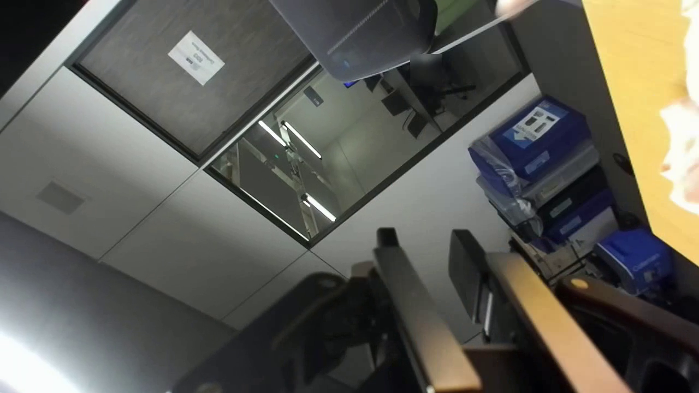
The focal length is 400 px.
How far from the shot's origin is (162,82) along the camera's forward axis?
258.6 cm

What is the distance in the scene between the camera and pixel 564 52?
244.7 centimetres

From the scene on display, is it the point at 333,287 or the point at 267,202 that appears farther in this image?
the point at 267,202

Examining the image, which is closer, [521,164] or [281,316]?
[281,316]

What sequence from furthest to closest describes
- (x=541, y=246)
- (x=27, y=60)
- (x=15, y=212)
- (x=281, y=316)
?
(x=541, y=246)
(x=15, y=212)
(x=27, y=60)
(x=281, y=316)

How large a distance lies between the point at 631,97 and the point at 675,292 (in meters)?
4.132

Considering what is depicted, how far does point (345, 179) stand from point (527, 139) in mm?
1468

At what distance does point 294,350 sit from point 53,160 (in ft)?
10.736

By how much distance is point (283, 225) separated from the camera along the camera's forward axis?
343.6 cm

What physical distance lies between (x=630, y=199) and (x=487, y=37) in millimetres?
1682

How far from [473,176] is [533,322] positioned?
11.704 ft

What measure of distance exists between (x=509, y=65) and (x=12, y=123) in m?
3.529

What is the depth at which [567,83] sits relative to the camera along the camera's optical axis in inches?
106.92

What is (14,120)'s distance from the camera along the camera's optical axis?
2.515 meters

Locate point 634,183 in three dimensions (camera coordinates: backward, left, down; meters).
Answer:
(-2.799, -1.977, -0.109)

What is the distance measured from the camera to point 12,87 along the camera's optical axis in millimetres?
2425

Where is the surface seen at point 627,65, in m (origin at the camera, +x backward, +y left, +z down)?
(-0.282, -0.194, -0.094)

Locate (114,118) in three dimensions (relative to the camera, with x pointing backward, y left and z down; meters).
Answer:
(-2.638, 1.557, -0.528)

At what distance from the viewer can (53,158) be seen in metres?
2.673

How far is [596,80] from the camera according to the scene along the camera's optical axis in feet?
7.654

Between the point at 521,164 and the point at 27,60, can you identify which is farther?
the point at 521,164

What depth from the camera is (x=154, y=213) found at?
3.045m

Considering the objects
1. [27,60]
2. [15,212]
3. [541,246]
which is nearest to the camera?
[27,60]
